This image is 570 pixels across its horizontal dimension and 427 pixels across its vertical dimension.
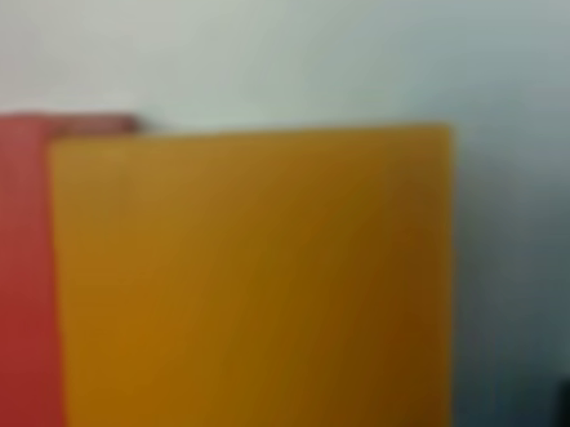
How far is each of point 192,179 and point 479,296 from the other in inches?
2.41

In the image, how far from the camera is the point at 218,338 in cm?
8.0

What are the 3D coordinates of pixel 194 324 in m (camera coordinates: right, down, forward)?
(-0.009, 0.011, 0.080)

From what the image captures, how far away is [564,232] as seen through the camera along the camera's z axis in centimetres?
12.0

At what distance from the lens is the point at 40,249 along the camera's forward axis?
0.083 m

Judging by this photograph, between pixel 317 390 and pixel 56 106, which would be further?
pixel 56 106

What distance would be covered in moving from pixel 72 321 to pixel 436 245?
1.48 inches

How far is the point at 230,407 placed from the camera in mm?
81

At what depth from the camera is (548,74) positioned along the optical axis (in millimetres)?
117

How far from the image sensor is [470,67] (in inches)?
4.59

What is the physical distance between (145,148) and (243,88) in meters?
0.042

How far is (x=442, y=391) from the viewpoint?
0.081 metres

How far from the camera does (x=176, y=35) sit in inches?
4.56

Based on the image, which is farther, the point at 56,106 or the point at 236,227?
the point at 56,106

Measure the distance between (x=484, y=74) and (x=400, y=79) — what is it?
1.2 cm

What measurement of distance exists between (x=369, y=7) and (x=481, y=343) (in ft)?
0.179

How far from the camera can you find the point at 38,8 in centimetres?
11.5

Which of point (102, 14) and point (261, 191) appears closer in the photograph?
point (261, 191)

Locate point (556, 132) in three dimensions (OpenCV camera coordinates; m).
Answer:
(0.041, -0.012, 0.118)

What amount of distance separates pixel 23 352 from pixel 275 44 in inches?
2.24

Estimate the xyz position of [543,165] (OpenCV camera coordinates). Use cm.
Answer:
(3.9, -0.7, 11.9)
